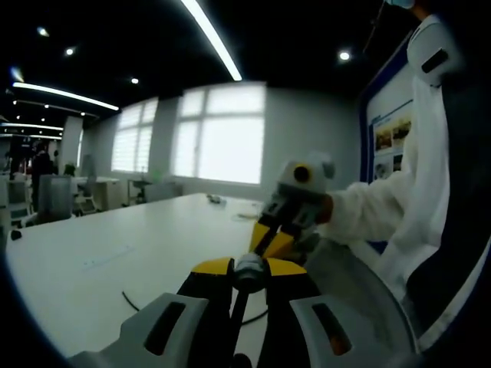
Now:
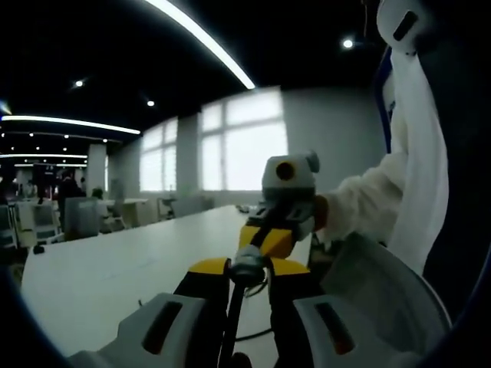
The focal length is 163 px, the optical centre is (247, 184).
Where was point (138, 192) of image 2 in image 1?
[109, 170]
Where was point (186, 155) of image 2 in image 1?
[162, 138]
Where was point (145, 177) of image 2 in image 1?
[118, 156]
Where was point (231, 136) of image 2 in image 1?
[209, 125]
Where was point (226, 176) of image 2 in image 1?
[199, 164]
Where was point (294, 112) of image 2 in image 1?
[276, 110]
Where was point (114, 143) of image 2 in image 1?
[91, 117]
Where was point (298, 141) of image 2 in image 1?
[275, 139]
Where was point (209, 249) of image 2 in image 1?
[185, 239]
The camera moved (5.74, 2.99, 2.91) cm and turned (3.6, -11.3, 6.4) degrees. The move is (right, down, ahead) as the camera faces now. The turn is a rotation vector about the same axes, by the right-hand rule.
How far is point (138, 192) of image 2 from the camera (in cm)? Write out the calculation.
Match in image 1: (109, 170)
Lens distortion: too large to triangulate
Depth ≈ 387.2 cm
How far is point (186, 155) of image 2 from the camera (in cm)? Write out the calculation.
Match in image 1: (162, 138)
Lens distortion: too large to triangulate
Depth ≈ 310.5 cm
